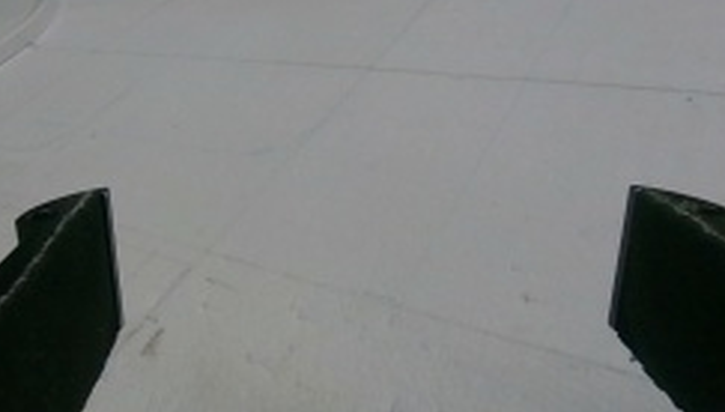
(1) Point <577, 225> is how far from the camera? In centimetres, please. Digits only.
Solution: 20.0
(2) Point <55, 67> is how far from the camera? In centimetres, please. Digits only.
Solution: 39.3
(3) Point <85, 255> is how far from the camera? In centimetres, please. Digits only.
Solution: 8.8
